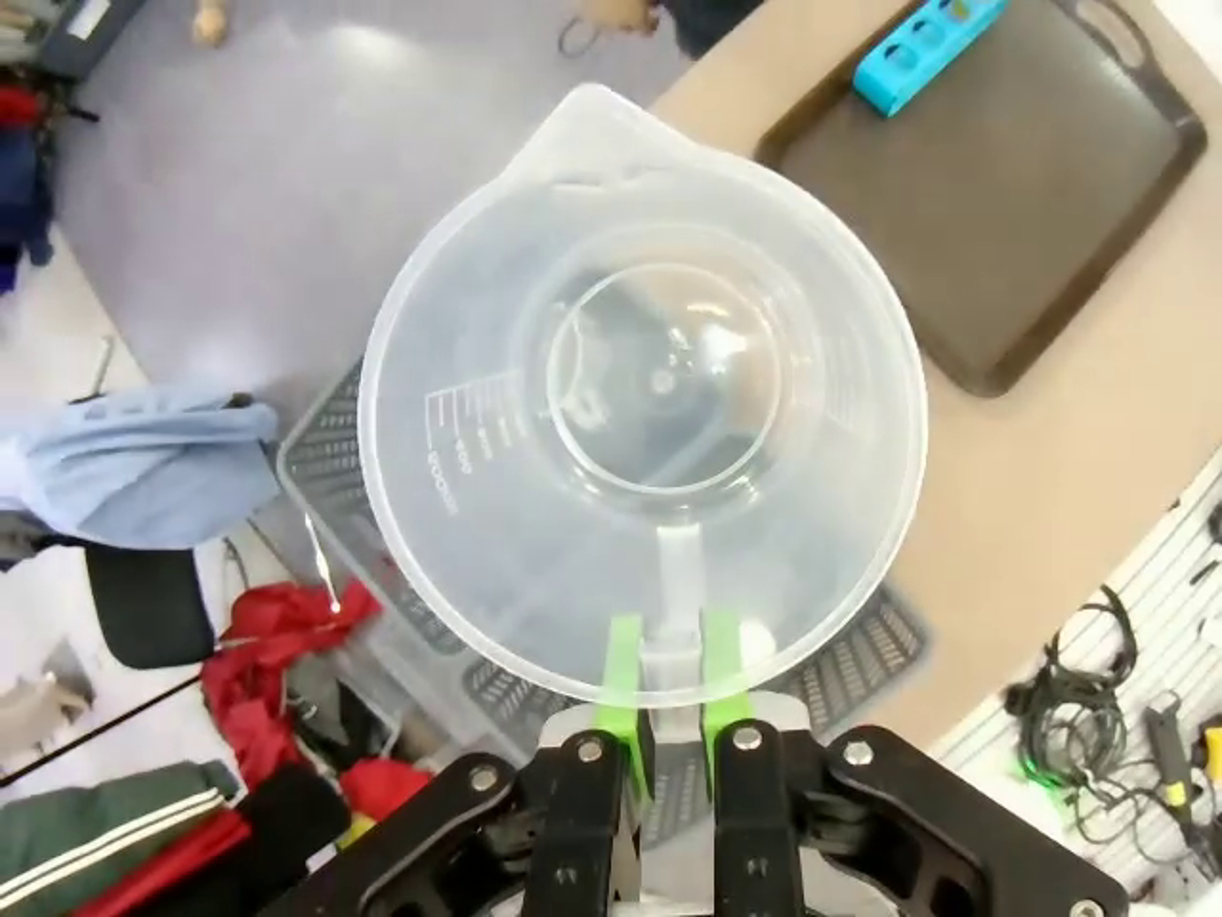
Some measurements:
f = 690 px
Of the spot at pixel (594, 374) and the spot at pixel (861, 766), the spot at pixel (594, 374) is lower.
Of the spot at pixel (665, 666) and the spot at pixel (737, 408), the spot at pixel (737, 408) is lower.
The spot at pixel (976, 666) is 0.0 cm above the table.
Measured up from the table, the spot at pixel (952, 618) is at 0.0 cm.
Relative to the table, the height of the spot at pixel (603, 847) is 51.2 cm.
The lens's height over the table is 58.4 cm.
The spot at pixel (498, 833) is 50.4 cm above the table.
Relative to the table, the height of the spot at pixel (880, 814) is 50.0 cm.
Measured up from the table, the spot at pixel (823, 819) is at 49.6 cm.
